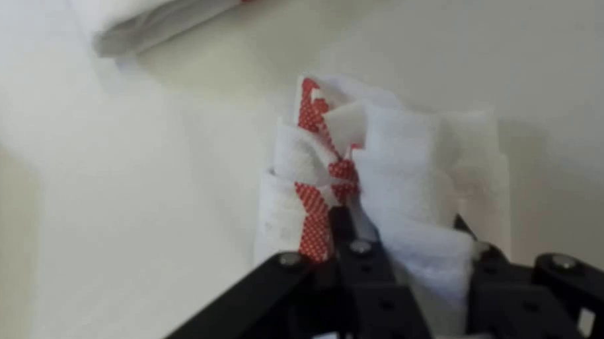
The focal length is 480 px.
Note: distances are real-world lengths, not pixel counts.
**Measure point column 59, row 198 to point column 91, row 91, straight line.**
5.7 cm.

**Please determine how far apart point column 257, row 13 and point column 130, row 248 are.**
12.4 cm.

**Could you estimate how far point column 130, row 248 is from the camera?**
23.0 cm.

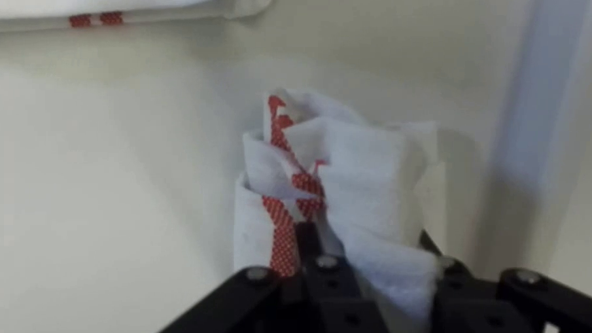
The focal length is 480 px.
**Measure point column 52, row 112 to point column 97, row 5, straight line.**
5.7 cm.

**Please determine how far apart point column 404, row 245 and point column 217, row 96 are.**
11.3 cm.

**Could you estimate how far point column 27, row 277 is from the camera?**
23.4 cm.

